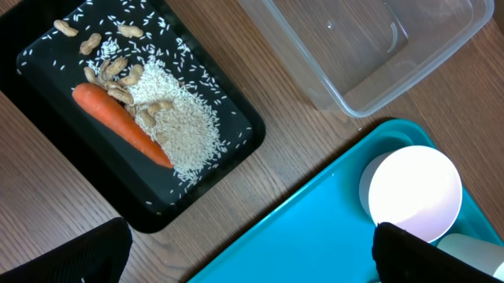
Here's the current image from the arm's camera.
Question: Should the TCP slide left or right to align with the carrot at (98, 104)?
(A) left
(B) right
Answer: A

Question: Is the black tray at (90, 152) positioned less than 10 cm from the arm's fingertips?
(A) No
(B) Yes
Answer: A

Question: So is the cup at (410, 185) left of the fingers, or right of them?
(A) right
(B) left
Answer: A

Question: Forward distance along the gripper's pointing direction, fingertips to the cup at (410, 185)?
(A) 5.6 cm
(B) 8.7 cm
(C) 20.3 cm
(D) 13.3 cm
Answer: C

